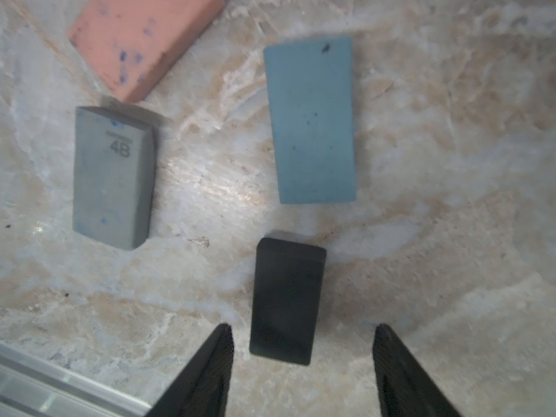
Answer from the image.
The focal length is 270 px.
- Which of the two, the grey eraser at pixel (115, 153) or the pink eraser at pixel (154, 3), is closer to the gripper's fingertips right now?
[A] the pink eraser
[B] the grey eraser
- [B]
- Which way, left or right, should the blue eraser at pixel (307, 66) be dragged across the image to reach the grey eraser at pixel (115, 153)?
[A] right
[B] left
- [B]
- To get the pink eraser at pixel (154, 3) to the blue eraser at pixel (307, 66), which way does it have to go in the frame: down or up?
[A] up
[B] down
- [B]
